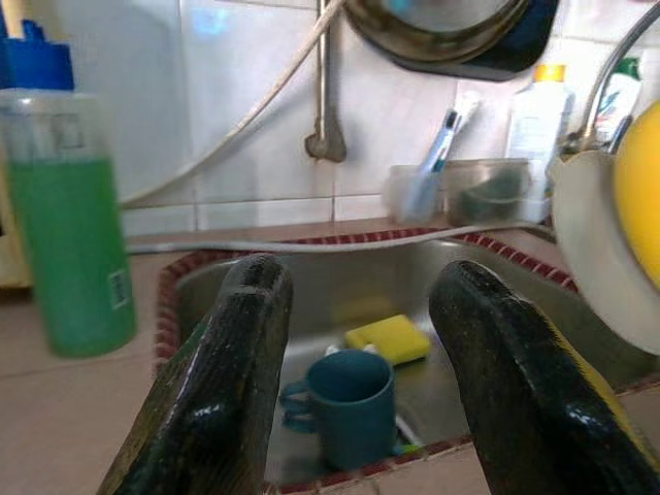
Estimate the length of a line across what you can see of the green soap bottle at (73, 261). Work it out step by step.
Physical size ≈ 16.5 cm
Endpoints: (46, 91), (89, 354)
Size in pixels = √((89 - 46)² + (354 - 91)²) = 266 px
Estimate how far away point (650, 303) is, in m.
0.17
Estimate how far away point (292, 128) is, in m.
0.53
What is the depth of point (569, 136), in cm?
69.6
